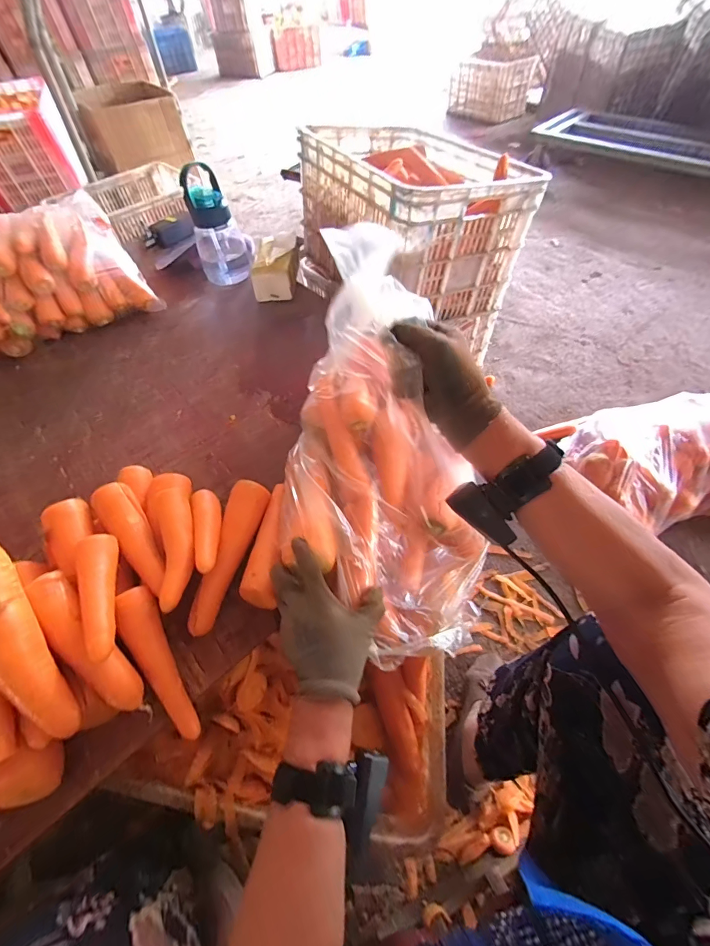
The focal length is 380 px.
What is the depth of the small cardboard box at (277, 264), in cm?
88.9
